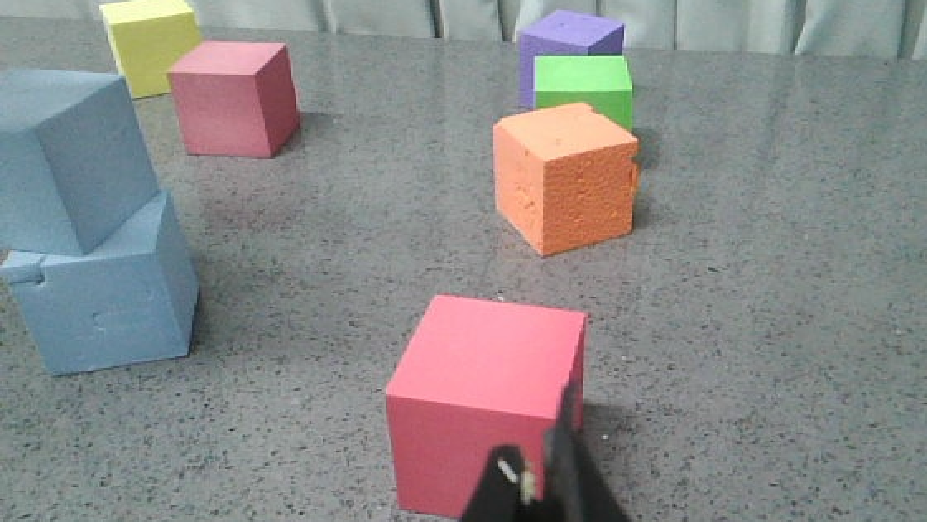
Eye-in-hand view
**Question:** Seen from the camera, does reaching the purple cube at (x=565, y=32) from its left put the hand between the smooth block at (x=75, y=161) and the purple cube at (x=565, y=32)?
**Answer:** Yes

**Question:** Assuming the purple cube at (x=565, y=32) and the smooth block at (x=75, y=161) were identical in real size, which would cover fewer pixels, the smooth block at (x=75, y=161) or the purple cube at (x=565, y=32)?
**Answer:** The purple cube

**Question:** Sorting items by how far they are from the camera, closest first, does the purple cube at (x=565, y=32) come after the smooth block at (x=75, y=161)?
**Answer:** Yes

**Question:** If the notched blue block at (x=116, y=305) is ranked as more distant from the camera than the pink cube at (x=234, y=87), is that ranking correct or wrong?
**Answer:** Wrong

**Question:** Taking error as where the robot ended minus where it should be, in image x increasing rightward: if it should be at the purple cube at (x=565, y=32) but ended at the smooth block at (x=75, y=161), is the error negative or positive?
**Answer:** Negative

